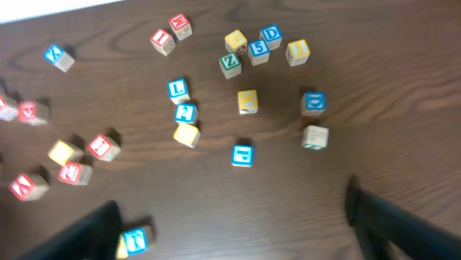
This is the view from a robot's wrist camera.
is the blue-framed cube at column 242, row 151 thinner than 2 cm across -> Nope.
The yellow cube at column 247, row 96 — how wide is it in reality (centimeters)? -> 3.1 cm.
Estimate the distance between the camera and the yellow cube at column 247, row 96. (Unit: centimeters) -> 38.6 cm.
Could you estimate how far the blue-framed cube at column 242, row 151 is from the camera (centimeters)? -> 36.3 cm.
